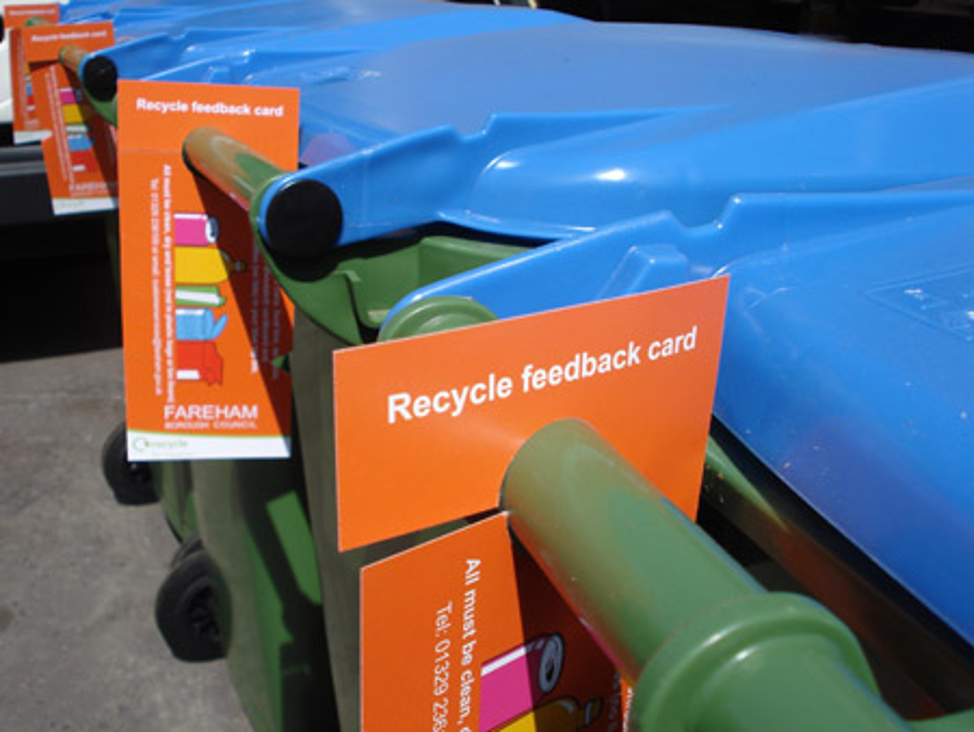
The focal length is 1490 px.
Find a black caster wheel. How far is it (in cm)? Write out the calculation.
Location: (189, 609)
Edges: (185, 544), (193, 661)
Size in pixels = √((193 − 185)² + (661 − 544)²) = 117 px
Real size ≈ 19.0 cm
Distance = focal length × real size ÷ size in pixels = 1490 × 19.0 ÷ 117 = 242.0 cm
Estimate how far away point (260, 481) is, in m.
1.841
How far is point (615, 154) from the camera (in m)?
1.236
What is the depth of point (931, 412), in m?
0.997
